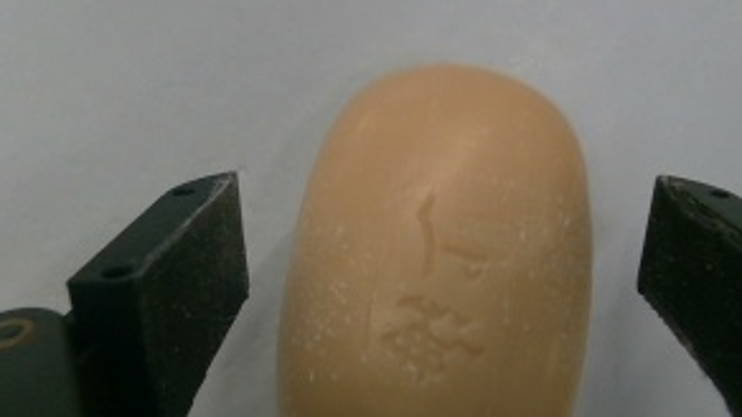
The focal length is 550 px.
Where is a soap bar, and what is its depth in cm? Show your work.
Location: (433, 329)
Edge pixels: (289, 284), (585, 311)
Span in pixels = √((585 - 289)² + (311 - 284)²) = 297 px
Actual span ≈ 5.5 cm
Distance from the camera = focal length × actual span / span in pixels = 550 × 5.5 / 297 = 10.2 cm
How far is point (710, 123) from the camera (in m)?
0.13
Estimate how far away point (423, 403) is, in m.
0.09
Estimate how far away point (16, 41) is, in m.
0.13
